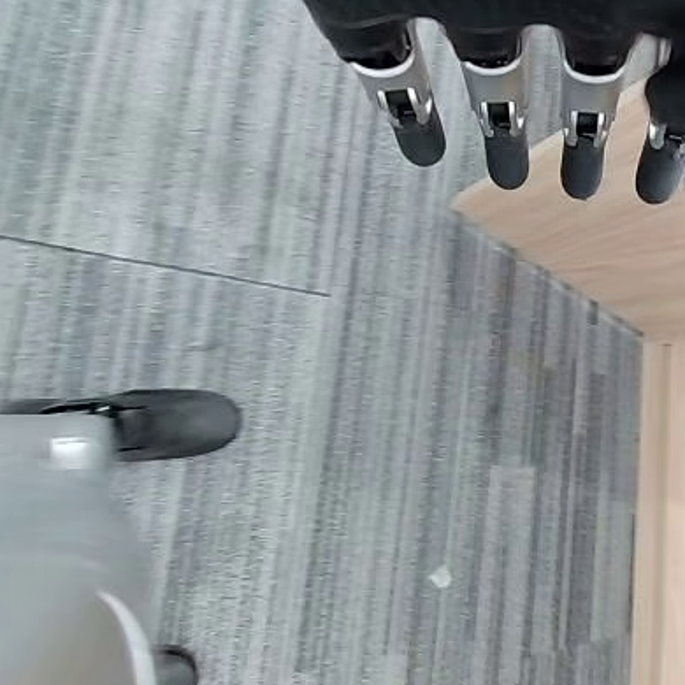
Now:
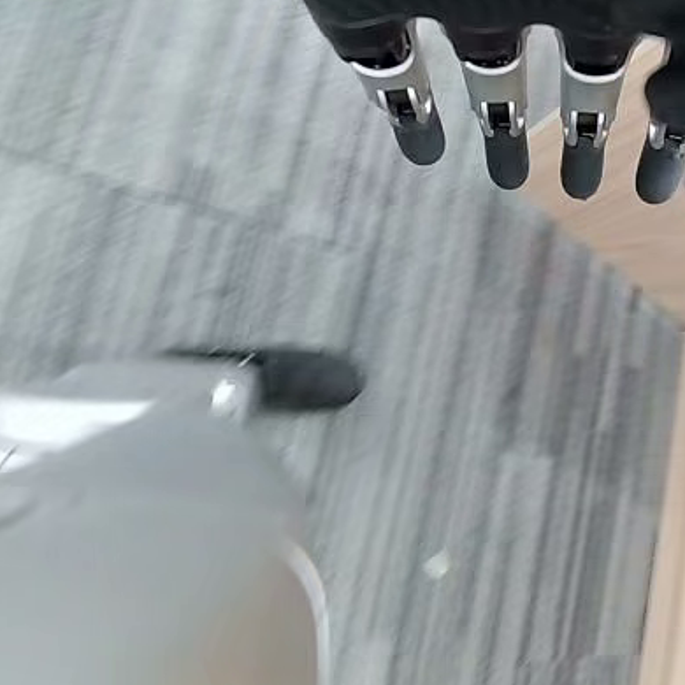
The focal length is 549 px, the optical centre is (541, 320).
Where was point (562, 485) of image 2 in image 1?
[546, 489]
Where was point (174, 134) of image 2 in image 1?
[151, 200]
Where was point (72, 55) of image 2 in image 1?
[42, 133]
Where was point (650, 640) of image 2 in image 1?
[638, 620]
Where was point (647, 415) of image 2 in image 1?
[615, 414]
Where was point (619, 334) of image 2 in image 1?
[584, 343]
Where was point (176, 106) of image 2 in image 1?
[150, 173]
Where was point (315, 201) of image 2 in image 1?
[292, 250]
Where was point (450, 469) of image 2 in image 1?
[443, 488]
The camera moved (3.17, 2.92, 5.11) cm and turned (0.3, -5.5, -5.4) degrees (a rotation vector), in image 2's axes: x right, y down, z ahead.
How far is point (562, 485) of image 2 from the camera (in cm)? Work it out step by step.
Same point in image 1: (546, 489)
Lens distortion: small
Without the rotation = (546, 489) rotated by (-0.3, 5.5, 5.4) degrees = (583, 495)
Shift in x = 583 - 562 = 21 px
Pixels from centre = 583 - 541 = 42 px
Depth = (focal length * move right - pixels from centre * move ahead) / shift = (549 * 3.17 - 42 * 5.11) / 21 = (1740.33 - 214.62) / 21 = 1525.71 / 21 = 72.7 cm
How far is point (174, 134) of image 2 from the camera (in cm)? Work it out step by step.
Same point in image 1: (151, 200)
Lens distortion: small
Without the rotation = (151, 200) rotated by (-0.3, 5.5, 5.4) degrees = (238, 178)
Shift in x = 238 - 174 = 64 px
Pixels from centre = 238 - 541 = -303 px
Depth = (focal length * move right - pixels from centre * move ahead) / shift = (549 * 3.17 - (-303) * 5.11) / 64 = (1740.33 - (-1548.33)) / 64 = 3288.66 / 64 = 51.4 cm
